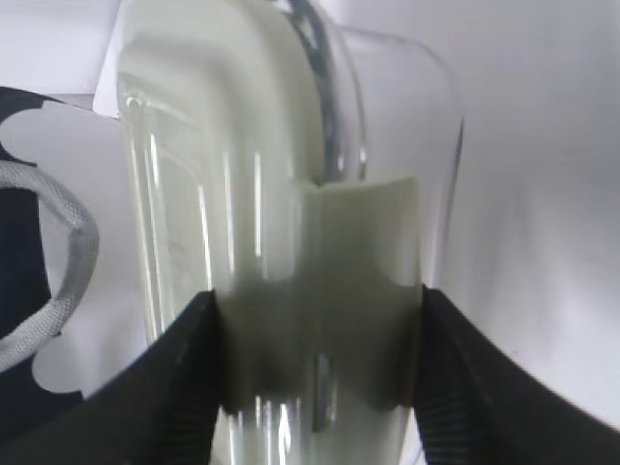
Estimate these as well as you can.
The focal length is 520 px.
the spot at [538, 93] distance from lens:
13.1cm
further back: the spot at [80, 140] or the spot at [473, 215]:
The spot at [80, 140]
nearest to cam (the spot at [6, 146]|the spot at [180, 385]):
The spot at [180, 385]
